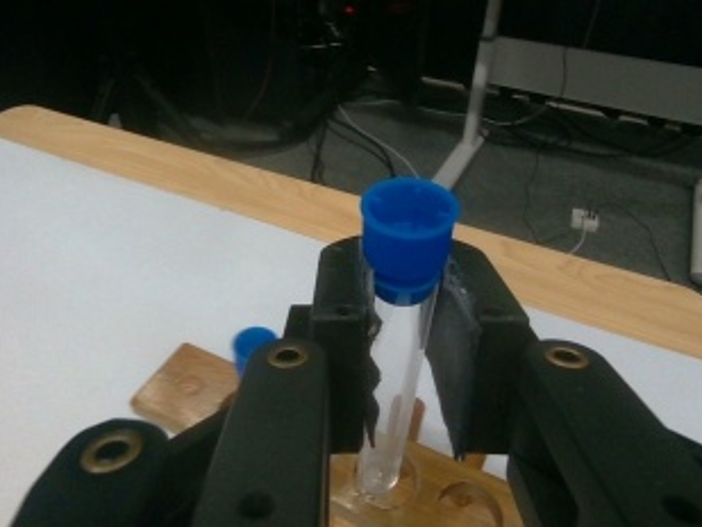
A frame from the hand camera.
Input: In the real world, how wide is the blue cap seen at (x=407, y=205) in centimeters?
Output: Around 1.3 cm across.
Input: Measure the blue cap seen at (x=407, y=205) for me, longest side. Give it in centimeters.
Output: It's 1.9 cm long.
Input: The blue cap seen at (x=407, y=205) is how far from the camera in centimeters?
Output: The camera is 7.4 cm from the blue cap seen at (x=407, y=205).
